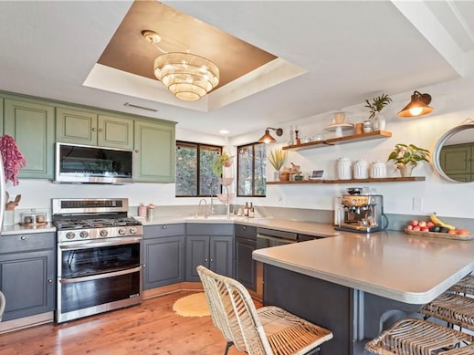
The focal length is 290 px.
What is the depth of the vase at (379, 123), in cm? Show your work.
Edge pixels: (378, 112), (378, 130)
Physical size ≈ 17.4 cm
Size in pixels = 130 - 112 = 18 px
Depth = focal length * physical size / size in pixels = 290 * 17.4 / 18 = 280.3 cm
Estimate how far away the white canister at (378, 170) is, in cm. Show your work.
Edge pixels: (369, 171), (387, 171)
Physical size ≈ 17.3 cm
Size in pixels = 387 - 369 = 18 px
Depth = focal length * physical size / size in pixels = 290 * 17.3 / 18 = 278.7 cm
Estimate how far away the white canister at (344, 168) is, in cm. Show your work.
Edge pixels: (344, 157), (344, 179)
Physical size ≈ 24.3 cm
Size in pixels = 179 - 157 = 22 px
Depth = focal length * physical size / size in pixels = 290 * 24.3 / 22 = 320.3 cm
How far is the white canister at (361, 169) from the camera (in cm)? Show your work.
Edge pixels: (360, 160), (360, 179)
Physical size ≈ 19.9 cm
Size in pixels = 179 - 160 = 19 px
Depth = focal length * physical size / size in pixels = 290 * 19.9 / 19 = 303.7 cm
